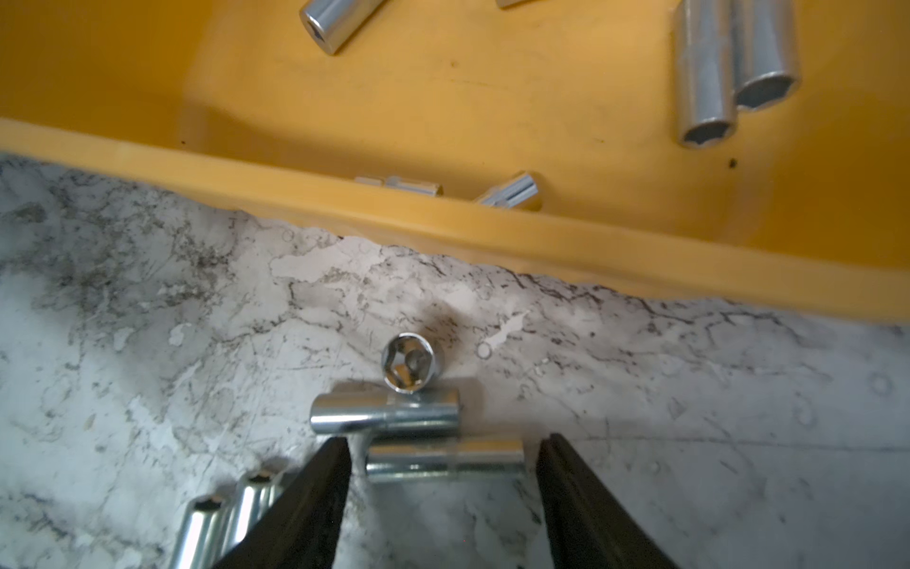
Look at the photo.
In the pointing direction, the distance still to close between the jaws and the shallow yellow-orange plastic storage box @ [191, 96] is 8.6 cm.
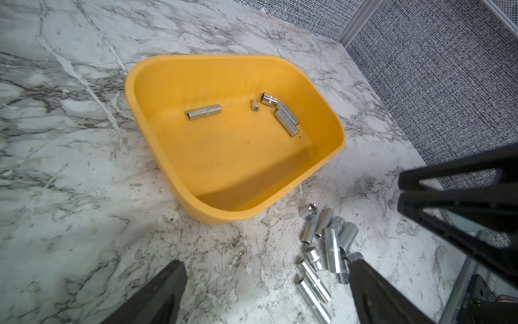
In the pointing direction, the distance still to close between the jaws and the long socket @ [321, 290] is 5.2 cm.
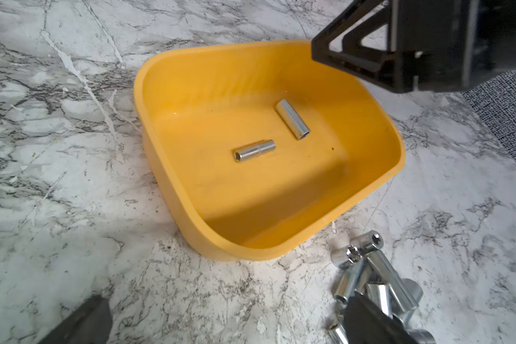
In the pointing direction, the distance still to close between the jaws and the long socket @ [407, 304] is 7.7 cm.
